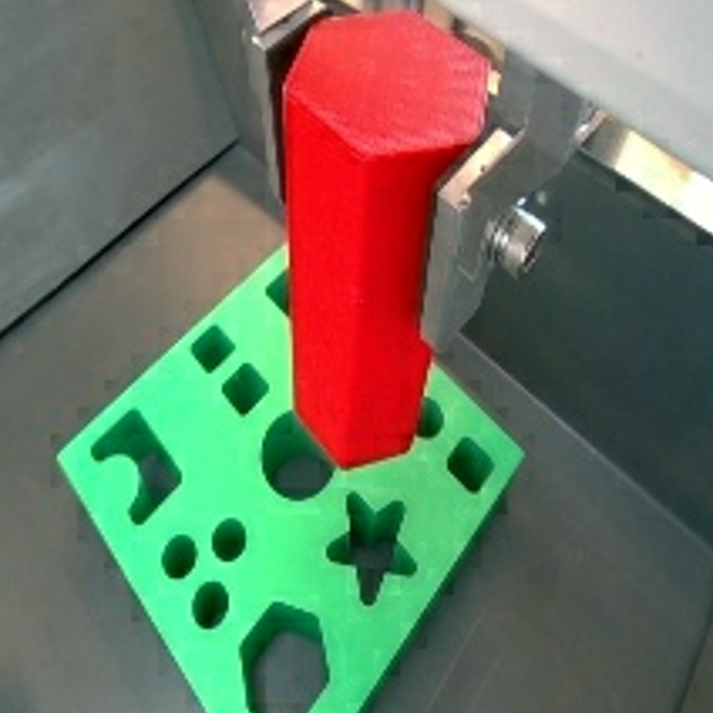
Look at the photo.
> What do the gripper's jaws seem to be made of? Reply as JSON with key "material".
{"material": "metal"}
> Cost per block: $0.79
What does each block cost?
$0.79 per block
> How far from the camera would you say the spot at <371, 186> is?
Somewhere near 11.8 centimetres.
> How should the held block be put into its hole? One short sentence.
Line its sides up with the matching hole, then lower it gently.
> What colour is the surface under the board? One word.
Grey
